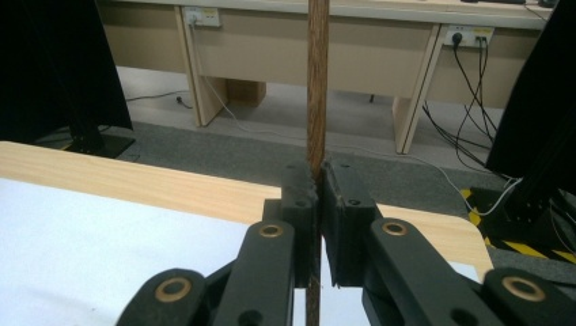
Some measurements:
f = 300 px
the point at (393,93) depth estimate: 1.48 metres
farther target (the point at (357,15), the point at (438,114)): The point at (438,114)
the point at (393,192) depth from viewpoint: 1.39 metres
